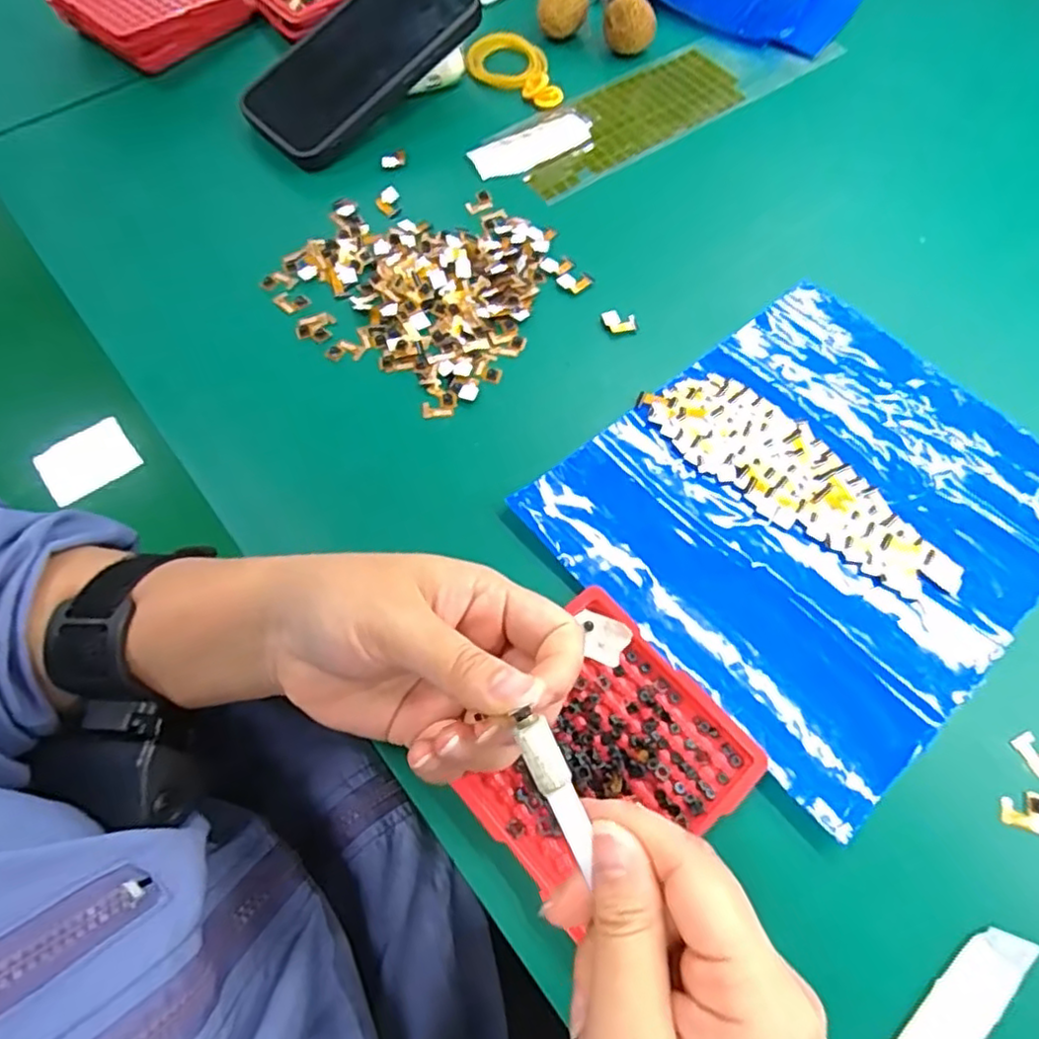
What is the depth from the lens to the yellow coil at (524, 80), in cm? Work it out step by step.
Opposite edges: (467, 50), (563, 94)
True span parallel to the image plane ≈ 7.4 cm
Apparent span = √((563 − 467)² + (94 − 50)²) = 106 px
Focal length ≈ 660 px
Distance from the camera = focal length × true span ÷ apparent span = 660 × 7.4 ÷ 106 = 46.1 cm
